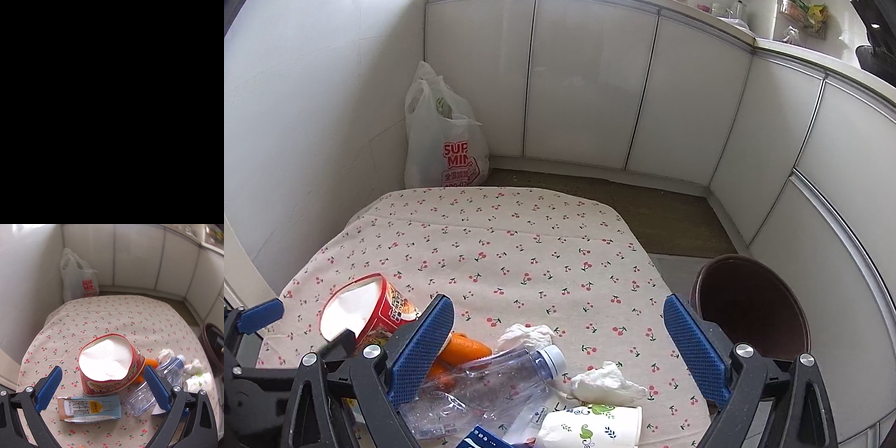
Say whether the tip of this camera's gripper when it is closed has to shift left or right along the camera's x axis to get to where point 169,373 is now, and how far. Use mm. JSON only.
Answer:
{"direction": "right", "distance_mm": 138}

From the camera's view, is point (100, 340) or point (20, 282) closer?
point (100, 340)

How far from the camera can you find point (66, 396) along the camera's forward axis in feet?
0.623

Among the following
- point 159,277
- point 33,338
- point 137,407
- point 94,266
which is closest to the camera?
point 137,407

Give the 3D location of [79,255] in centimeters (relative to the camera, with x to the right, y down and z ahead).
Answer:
(-24.0, -64.0, 63.4)

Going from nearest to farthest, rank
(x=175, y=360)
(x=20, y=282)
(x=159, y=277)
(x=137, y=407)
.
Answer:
1. (x=137, y=407)
2. (x=175, y=360)
3. (x=20, y=282)
4. (x=159, y=277)

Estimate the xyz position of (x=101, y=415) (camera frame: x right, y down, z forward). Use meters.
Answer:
(-0.015, 0.145, 0.153)

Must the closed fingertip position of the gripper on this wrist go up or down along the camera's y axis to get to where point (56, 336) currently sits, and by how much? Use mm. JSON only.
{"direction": "up", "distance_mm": 36}

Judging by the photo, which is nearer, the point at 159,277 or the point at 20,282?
the point at 20,282

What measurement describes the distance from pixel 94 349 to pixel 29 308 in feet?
1.410

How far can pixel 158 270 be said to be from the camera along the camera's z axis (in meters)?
0.734

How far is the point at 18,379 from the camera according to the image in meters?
0.170

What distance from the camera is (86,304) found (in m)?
0.398

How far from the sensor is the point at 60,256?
1.806 feet

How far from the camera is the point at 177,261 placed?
24.65 inches

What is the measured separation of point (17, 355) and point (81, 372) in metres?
0.363

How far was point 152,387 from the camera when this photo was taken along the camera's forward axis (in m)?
0.088

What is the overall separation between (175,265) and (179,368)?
94.0cm

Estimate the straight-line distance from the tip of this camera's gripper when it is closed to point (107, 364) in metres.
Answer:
0.025

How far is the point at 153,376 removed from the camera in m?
0.090

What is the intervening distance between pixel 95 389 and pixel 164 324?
1.022ft

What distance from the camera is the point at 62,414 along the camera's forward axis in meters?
0.141

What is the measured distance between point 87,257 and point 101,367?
85.7 cm

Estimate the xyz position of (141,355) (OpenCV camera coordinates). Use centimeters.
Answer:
(5.3, 3.5, 18.6)

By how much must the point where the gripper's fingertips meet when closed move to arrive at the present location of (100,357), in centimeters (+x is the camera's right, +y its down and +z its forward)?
(-0.8, -0.2, 3.8)

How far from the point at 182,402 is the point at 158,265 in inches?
38.52

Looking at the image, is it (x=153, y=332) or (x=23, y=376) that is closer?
(x=23, y=376)
